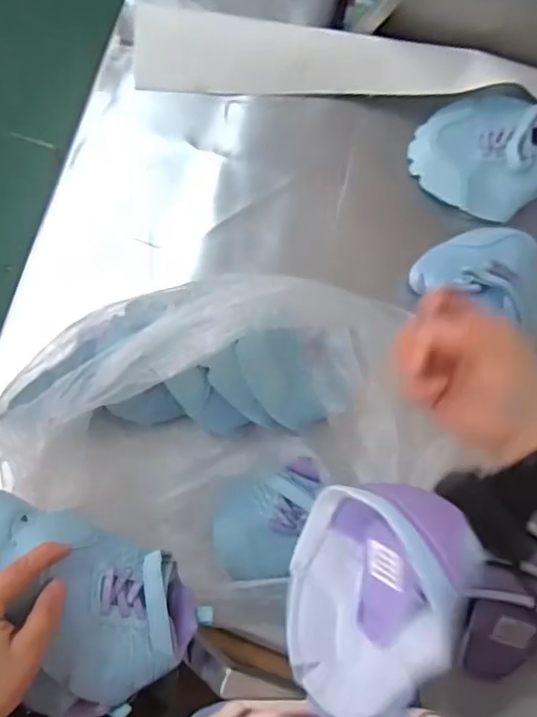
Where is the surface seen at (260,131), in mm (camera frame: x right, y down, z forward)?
(-15, -254, 716)

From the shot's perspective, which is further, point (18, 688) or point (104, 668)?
point (104, 668)

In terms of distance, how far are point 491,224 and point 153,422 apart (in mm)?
439

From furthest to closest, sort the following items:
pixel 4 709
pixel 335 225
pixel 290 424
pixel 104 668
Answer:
pixel 335 225 > pixel 290 424 > pixel 104 668 > pixel 4 709

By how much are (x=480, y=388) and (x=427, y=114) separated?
45.3cm

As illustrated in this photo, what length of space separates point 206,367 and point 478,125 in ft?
1.35

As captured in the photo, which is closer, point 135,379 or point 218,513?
point 135,379

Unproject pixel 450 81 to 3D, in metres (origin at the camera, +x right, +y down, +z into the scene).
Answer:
(0.191, -0.292, 0.704)

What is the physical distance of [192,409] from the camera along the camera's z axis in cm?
54.9

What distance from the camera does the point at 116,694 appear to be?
0.39 meters

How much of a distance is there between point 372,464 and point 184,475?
0.19 m

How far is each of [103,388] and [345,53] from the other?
1.565 ft

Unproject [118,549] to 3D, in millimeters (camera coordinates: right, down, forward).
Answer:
(-121, 155, 438)

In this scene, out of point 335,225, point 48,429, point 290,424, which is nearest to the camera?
point 48,429

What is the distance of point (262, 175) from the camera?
2.304ft

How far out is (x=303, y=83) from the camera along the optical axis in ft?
2.35

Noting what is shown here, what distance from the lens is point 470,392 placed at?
0.40 meters

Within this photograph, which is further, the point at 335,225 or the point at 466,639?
the point at 335,225

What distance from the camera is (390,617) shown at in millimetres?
356

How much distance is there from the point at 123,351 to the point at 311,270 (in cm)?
27.9

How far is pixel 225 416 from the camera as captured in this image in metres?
0.56

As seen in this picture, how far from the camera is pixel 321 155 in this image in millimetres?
709

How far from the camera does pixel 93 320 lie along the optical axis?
504 mm
